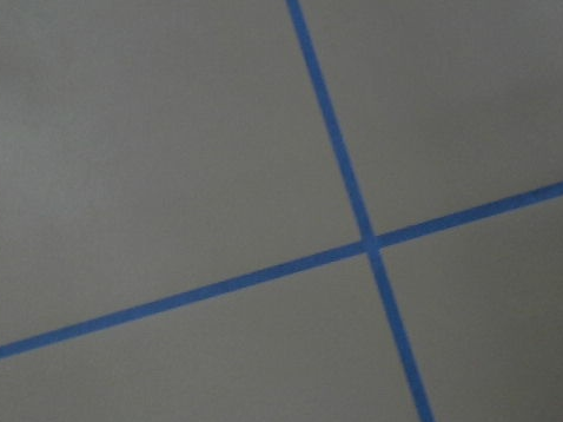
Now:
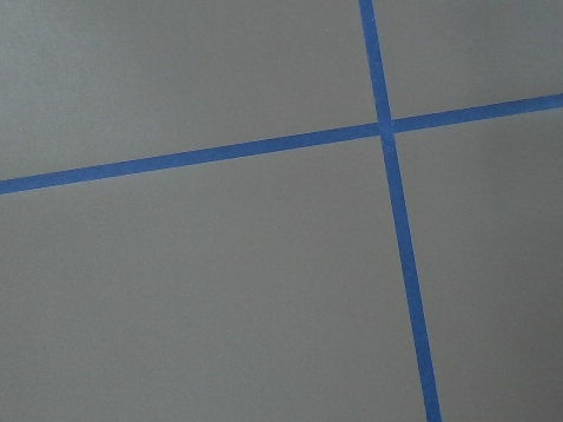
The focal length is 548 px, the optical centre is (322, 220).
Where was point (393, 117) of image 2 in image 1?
[376, 233]
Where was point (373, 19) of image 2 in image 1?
[345, 138]
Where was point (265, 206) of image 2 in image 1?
[264, 337]
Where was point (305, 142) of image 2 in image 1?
[294, 268]
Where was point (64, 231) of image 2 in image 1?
[81, 382]
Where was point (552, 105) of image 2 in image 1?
[535, 200]
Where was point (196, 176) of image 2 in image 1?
[195, 314]
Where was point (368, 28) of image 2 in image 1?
[340, 148]
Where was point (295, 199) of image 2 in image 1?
[291, 326]
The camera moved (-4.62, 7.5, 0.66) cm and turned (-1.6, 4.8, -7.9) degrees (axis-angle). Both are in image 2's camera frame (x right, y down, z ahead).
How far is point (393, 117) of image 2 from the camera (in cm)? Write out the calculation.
Match in image 1: (376, 233)
Lens distortion: small
Without the rotation = (376, 233) rotated by (1.6, -4.8, 7.9) degrees = (329, 222)
Parallax in y = 222 - 117 = 105 px
Pixels from centre = 222 - 220 = 2 px
Depth = (focal length · move down - pixels from centre · move ahead) / parallax = (548 · 7.5 - 2 · 0.66) / 105 = (4110 - 1.32) / 105 = 4108.68 / 105 = 39.1 cm
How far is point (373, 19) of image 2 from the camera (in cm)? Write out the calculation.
Match in image 1: (345, 138)
Lens distortion: small
Without the rotation = (345, 138) rotated by (1.6, -4.8, 7.9) degrees = (311, 123)
Parallax in y = 123 - 19 = 104 px
Pixels from centre = 123 - 220 = -97 px
Depth = (focal length · move down - pixels from centre · move ahead) / parallax = (548 · 7.5 - (-97) · 0.66) / 104 = (4110 - (-64.02)) / 104 = 4174.02 / 104 = 40.1 cm
